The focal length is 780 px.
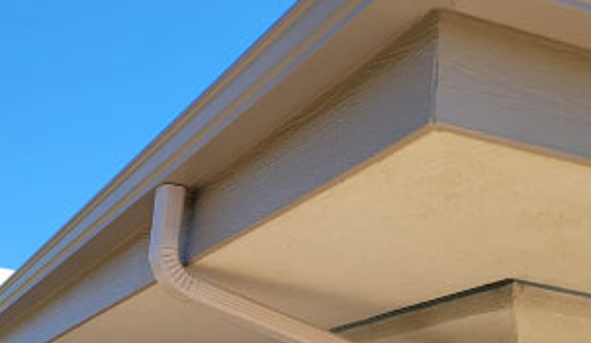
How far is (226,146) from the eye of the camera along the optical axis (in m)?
1.81

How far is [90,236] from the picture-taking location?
8.31 ft

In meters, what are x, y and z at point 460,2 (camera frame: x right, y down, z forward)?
(0.23, -0.24, 1.25)

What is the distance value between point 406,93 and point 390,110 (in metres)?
0.04

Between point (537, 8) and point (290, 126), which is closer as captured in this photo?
point (537, 8)

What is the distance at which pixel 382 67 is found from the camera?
1.38 m

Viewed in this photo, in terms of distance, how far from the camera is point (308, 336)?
6.67 ft

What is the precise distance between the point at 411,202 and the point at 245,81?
424 millimetres

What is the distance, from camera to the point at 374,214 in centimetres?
156

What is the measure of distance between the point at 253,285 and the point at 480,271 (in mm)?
571

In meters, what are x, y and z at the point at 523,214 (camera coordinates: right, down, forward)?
(0.41, 0.08, 1.53)

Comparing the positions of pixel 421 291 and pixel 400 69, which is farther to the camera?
pixel 421 291

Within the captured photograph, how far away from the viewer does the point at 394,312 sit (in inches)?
88.9

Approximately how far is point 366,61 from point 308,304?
1024 millimetres

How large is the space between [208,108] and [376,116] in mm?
575

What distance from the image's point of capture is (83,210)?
8.48 feet

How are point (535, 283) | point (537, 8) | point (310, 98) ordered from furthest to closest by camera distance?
point (535, 283) → point (310, 98) → point (537, 8)

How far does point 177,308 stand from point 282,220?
902 millimetres

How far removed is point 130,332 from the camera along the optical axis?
278cm

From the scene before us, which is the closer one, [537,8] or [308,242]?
[537,8]

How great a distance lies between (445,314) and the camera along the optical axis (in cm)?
210

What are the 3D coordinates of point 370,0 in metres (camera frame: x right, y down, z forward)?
(0.11, -0.26, 1.28)

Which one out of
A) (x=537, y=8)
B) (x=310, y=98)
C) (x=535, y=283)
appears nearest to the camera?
(x=537, y=8)
